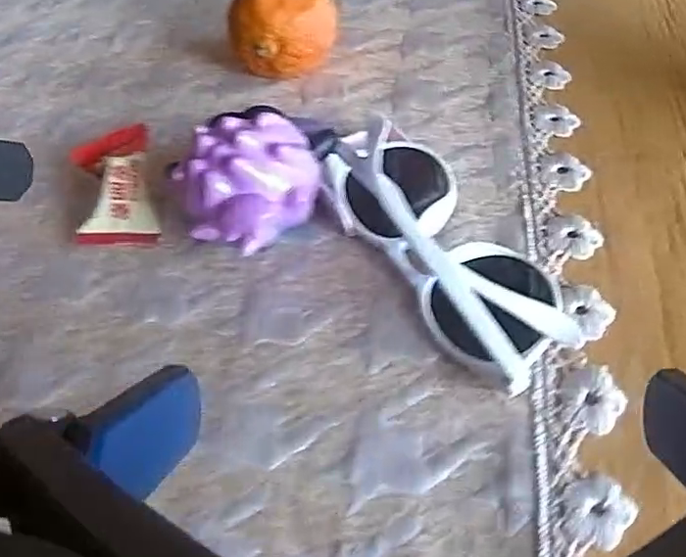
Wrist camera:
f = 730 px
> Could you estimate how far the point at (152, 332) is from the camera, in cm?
Depth: 25.0 centimetres.
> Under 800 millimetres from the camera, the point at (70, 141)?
yes
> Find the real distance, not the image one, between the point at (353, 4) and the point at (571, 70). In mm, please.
That's roughly 133 millimetres.
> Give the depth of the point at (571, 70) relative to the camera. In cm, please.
Roughly 32.5 centimetres from the viewpoint.
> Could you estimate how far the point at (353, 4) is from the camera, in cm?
Maybe 38.8 centimetres.
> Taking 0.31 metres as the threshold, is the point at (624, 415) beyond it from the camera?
no
